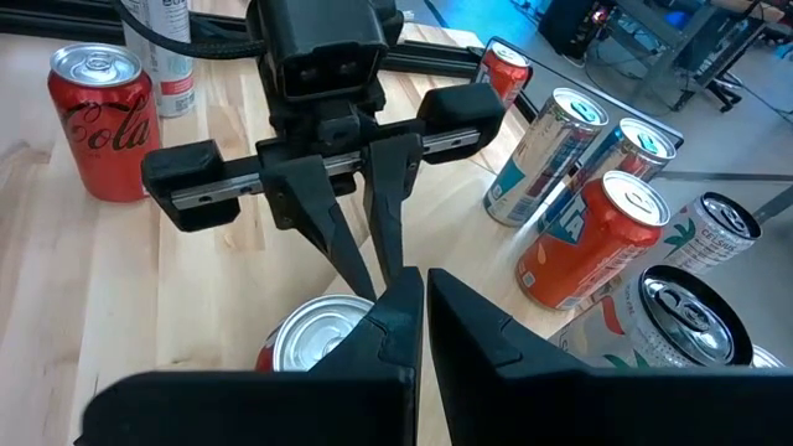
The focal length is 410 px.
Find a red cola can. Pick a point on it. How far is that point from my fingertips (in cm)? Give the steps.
Where the fingertips would meet: at (433, 289), depth ≈ 10.9 cm
Red cola can: at (97, 81), depth ≈ 28.0 cm
Ahead = object depth − fingertip depth = 28.0 − 10.9 = 17.1 cm
Right of the fingertips ≈ -21.9 cm
Down from the fingertips ≈ -11.6 cm
Straight-line distance = √(ahead² + right² + down²) = √(17.1² + (-21.9)² + (-11.6)²) = 30.1 cm
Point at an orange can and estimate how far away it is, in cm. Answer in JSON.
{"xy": [604, 231], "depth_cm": 29.1}
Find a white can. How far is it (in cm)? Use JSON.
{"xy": [175, 105], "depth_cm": 43.8}
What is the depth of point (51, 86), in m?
0.28
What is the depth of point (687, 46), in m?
2.99
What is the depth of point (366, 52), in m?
0.18
